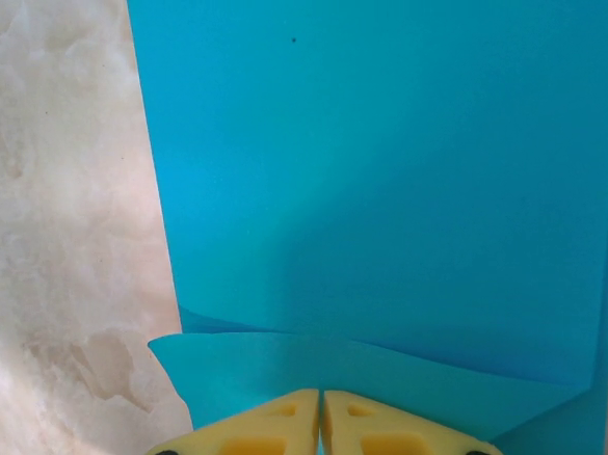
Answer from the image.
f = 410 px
finger-to-sheet at (385,177) gap	5.4 centimeters
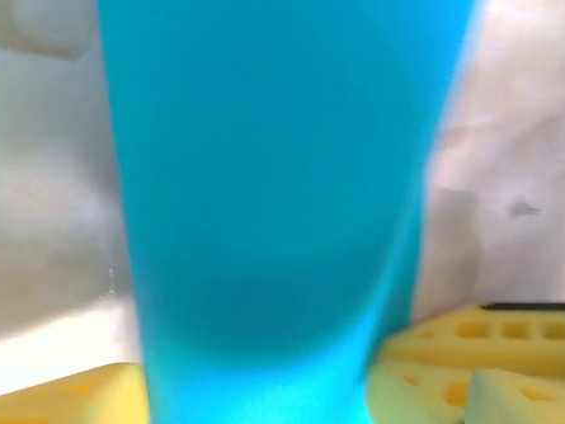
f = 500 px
finger-to-paper at (274,152) gap	4.9 centimeters
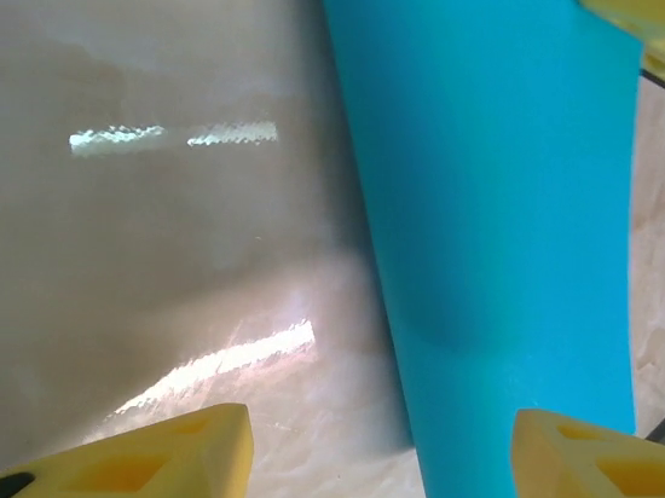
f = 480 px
finger-to-sheet at (496,203) gap	5.4 centimeters
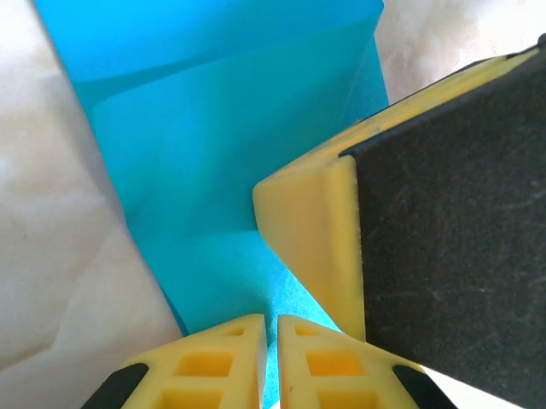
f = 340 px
finger-to-paper at (213,145) gap	5.3 centimeters
